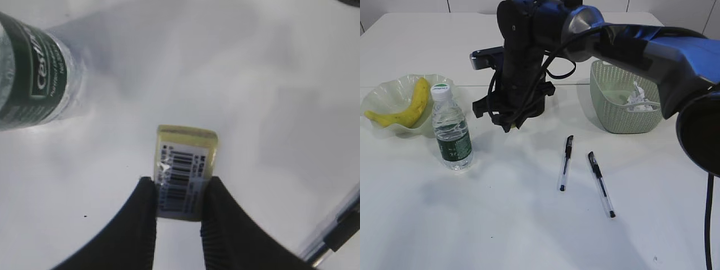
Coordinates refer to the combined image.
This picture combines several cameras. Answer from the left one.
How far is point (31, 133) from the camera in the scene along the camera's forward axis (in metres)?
0.218

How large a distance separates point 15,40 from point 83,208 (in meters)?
0.130

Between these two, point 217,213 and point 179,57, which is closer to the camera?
point 217,213

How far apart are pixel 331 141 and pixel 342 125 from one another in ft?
0.041

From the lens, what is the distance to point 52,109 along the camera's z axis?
18.0 centimetres

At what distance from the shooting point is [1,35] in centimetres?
12.7

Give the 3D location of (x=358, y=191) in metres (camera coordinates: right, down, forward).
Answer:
(0.122, 0.039, 0.211)

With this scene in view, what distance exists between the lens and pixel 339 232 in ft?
0.684

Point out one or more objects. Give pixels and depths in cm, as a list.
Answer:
- eraser (186,169): 10.6 cm

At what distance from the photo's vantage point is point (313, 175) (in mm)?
212

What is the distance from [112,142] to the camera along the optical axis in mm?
216

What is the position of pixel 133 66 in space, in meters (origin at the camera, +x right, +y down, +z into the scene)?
(-0.032, -0.047, 0.208)

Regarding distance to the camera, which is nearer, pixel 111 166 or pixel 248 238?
pixel 248 238

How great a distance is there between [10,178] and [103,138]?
7.4cm

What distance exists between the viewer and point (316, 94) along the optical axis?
0.204 m

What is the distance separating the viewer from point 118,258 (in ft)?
0.228

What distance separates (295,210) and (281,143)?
0.048 m

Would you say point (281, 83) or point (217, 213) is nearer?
point (217, 213)
